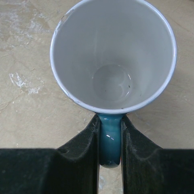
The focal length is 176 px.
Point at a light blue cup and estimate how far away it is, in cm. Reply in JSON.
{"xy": [112, 56], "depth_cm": 18.9}
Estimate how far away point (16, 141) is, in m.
0.216
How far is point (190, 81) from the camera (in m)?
0.229
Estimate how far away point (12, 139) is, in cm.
21.6
